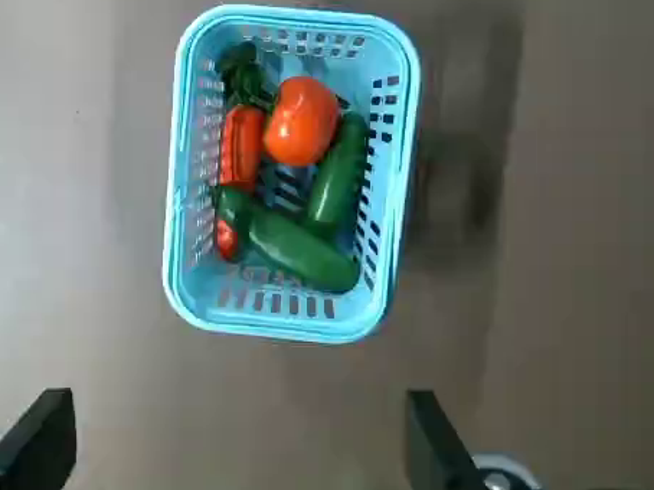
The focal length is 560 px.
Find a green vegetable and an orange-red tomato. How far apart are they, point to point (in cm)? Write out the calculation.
Green vegetable: at (334, 190), depth ≈ 57.0 cm
Orange-red tomato: at (303, 124), depth ≈ 52.8 cm
Difference across the image ≈ 7.1 cm
Depth difference = 57.0 - 52.8 = 4.2 cm
Distance = √(difference across the image² + depth difference²) = √(7.1² + 4.2²) = 8.2 cm
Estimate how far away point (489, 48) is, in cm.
58.4
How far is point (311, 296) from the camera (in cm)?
54.9
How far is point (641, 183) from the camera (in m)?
0.599
